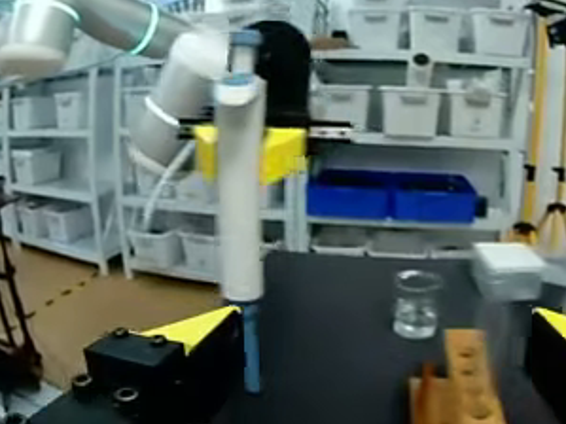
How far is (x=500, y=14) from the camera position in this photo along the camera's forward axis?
1532 mm

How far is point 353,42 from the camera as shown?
6.239ft

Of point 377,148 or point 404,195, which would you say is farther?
point 377,148

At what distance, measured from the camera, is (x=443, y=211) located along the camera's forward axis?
1810 millimetres

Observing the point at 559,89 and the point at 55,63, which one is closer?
the point at 55,63

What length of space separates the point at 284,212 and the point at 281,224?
0.32m

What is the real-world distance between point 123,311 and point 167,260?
1.408 feet

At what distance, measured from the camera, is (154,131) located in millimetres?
453

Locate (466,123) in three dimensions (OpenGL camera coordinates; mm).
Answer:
(868, 421, -1732)

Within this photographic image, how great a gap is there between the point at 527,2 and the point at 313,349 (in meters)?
1.76

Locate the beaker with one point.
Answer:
(419, 305)

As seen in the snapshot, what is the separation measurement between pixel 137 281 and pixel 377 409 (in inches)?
93.79

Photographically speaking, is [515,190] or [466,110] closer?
[466,110]

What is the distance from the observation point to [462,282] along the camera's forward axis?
683 millimetres

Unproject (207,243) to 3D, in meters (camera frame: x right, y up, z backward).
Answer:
(-0.445, -0.182, -2.302)

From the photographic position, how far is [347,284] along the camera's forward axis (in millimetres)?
717

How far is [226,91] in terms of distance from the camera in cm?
17.6

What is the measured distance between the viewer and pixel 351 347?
0.52 meters
